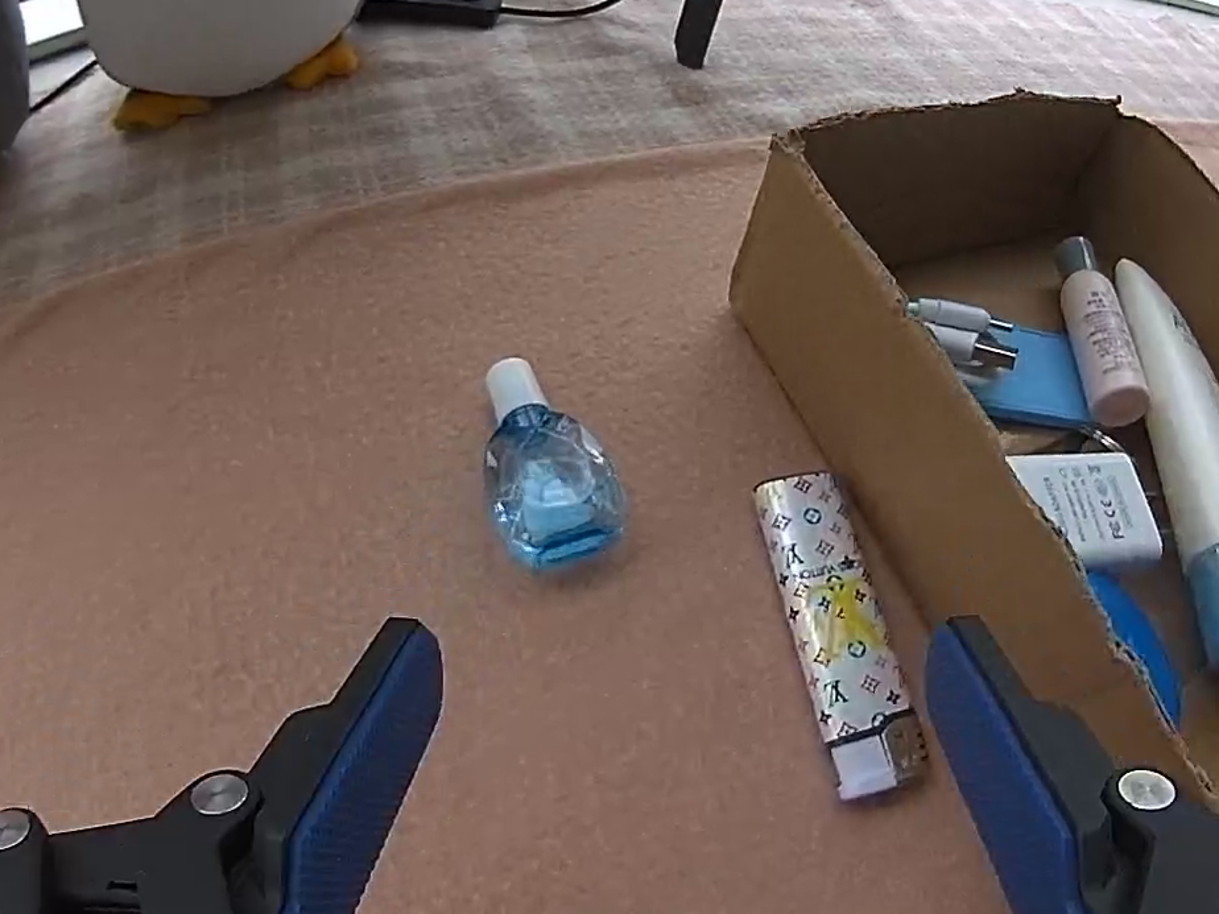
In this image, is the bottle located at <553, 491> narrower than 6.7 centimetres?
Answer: yes
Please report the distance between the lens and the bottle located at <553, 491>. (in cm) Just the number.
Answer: 18
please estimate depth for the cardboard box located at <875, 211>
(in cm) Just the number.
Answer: 24
